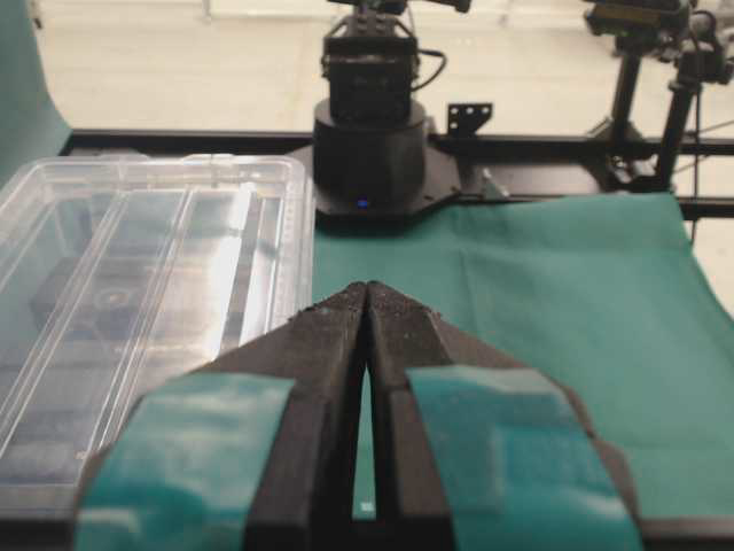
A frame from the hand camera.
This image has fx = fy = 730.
**Tell me the distance from the camera to point (569,113). (in centimeters)**
257.2

**Checking: how far is the lid @ (150,264) from point (646,157) (centimeters)?**
61.4

**Is the camera more than 200 cm away from point (646,157)?**
nope

**So how far away from us is the lid @ (150,264) in this picture (centimeters)?**
49.9

**Calculate the distance from point (111,217) to point (84,354). (in centimeters)**
14.1

**If I'm looking through this camera, how far away is point (703,442) (centimeters)?**
52.6

**Distance of point (111,217) from the lens (centimeters)?**
52.4

**please estimate depth for point (205,105)
(in centimeters)**
269.6

